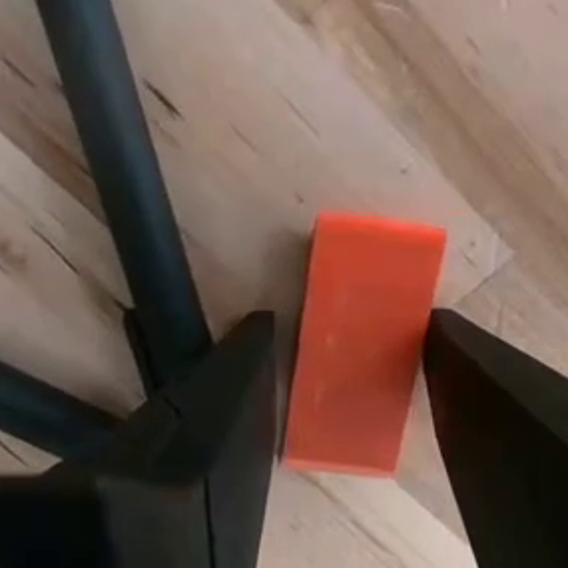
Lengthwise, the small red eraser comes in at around 3.8 centimetres.
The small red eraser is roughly 1.7 centimetres across.
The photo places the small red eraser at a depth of 8.7 centimetres.
